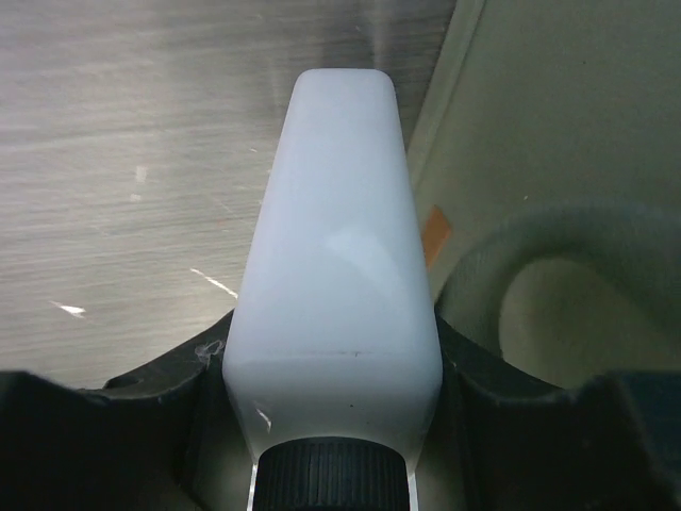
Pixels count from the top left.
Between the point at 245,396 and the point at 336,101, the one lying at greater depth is the point at 336,101.
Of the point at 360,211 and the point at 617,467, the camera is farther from the point at 360,211.
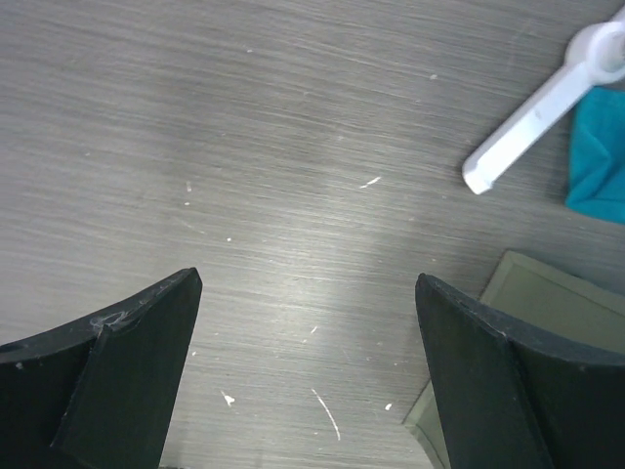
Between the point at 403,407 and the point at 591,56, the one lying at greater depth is the point at 403,407.
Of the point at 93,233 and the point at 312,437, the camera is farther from the point at 312,437.
